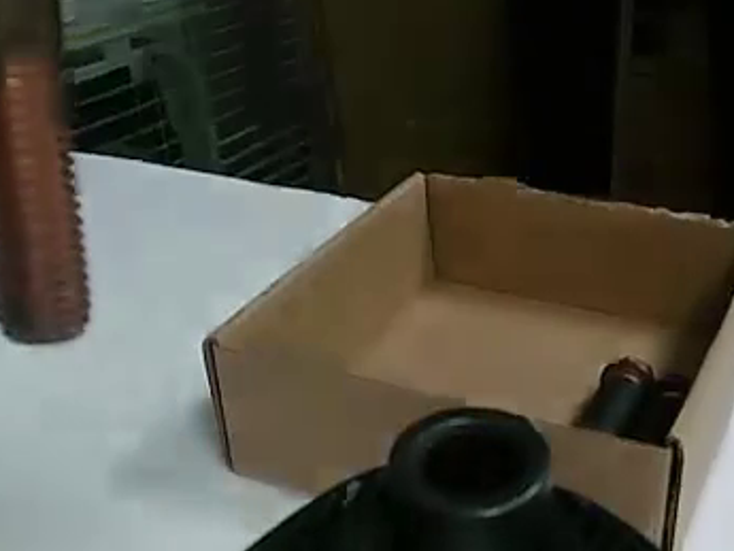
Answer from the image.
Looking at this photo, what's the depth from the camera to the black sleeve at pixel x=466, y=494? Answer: Looks like 11.7cm.
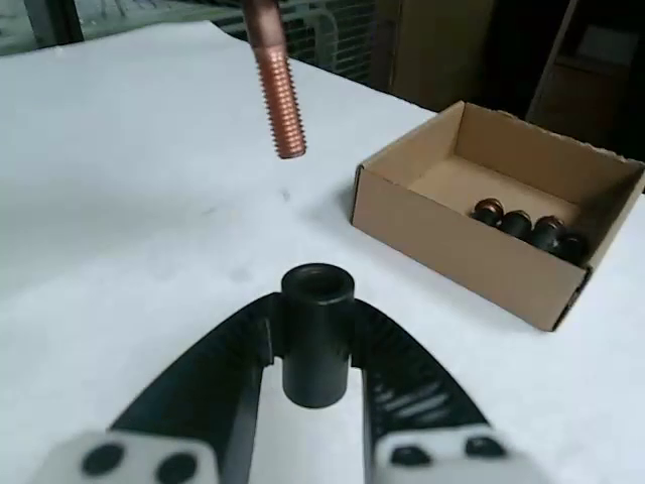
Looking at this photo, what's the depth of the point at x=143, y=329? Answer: Looks like 25.3cm.
